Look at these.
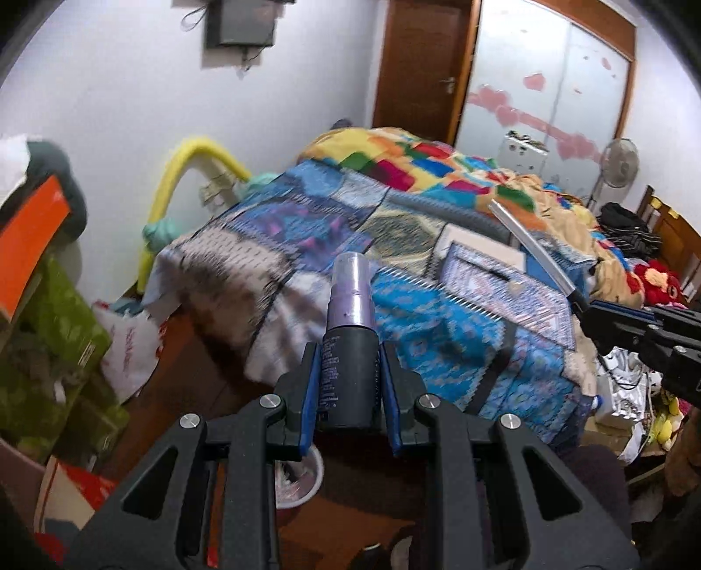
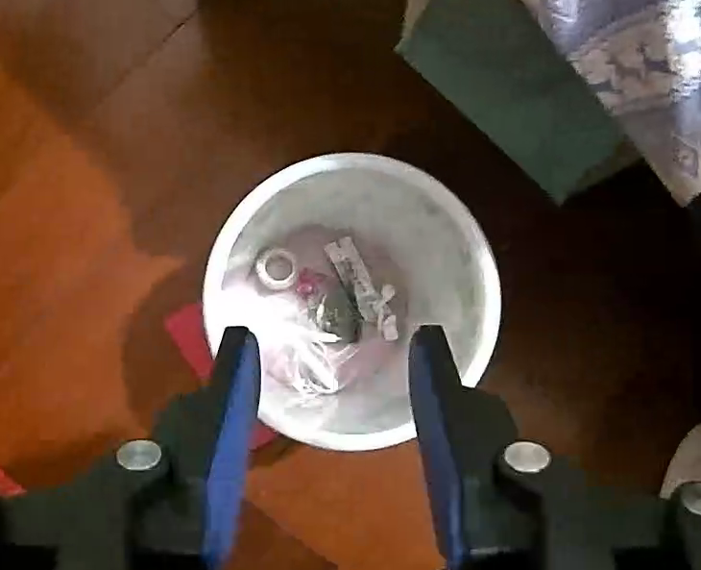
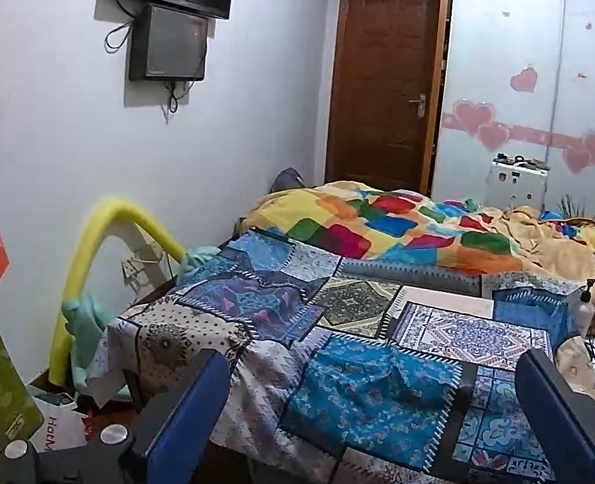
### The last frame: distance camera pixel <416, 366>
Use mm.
628 mm

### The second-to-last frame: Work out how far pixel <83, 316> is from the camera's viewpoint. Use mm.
518 mm

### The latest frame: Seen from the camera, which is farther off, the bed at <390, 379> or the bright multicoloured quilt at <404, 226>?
The bright multicoloured quilt

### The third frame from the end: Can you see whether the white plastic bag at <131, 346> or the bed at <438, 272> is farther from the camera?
The white plastic bag

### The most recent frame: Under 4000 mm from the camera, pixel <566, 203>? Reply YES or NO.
YES

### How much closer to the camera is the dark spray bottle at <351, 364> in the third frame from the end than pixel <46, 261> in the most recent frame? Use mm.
996 mm

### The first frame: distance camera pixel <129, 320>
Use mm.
626 mm

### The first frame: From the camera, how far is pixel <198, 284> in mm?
435 mm

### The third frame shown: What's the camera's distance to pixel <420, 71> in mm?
2883 mm

